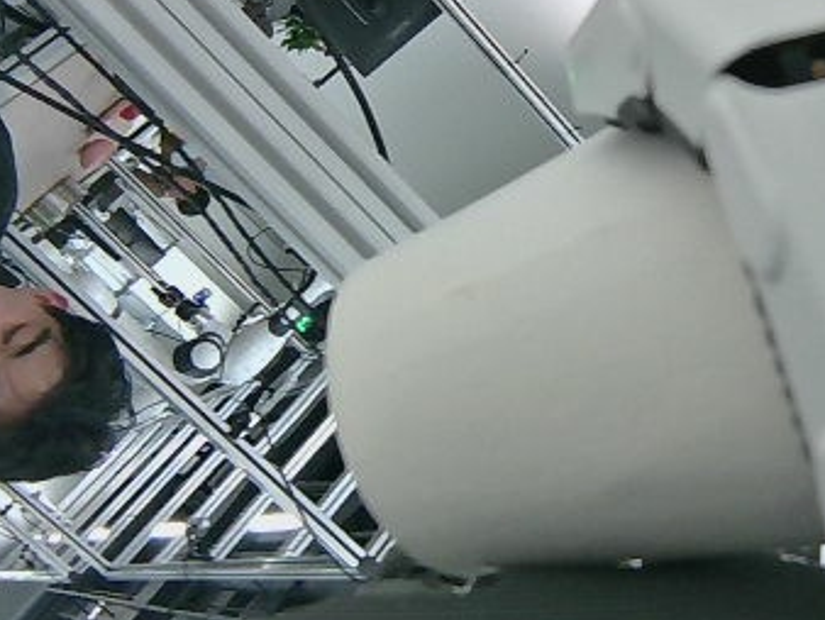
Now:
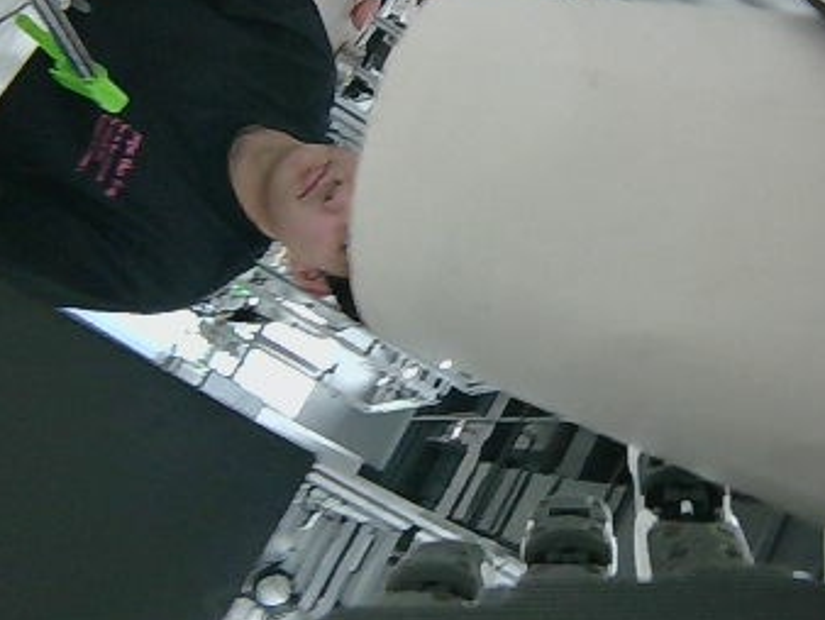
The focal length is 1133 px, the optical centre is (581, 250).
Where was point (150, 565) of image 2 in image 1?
out of view
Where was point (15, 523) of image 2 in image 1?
out of view
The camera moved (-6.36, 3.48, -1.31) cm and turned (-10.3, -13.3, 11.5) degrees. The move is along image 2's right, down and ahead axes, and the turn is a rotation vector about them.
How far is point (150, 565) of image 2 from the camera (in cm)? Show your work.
In image 1: out of view, so can't triangulate
Depth by eye ≈ 61.9 cm
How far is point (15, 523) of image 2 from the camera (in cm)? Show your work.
In image 1: out of view, so can't triangulate
Depth by eye ≈ 61.1 cm
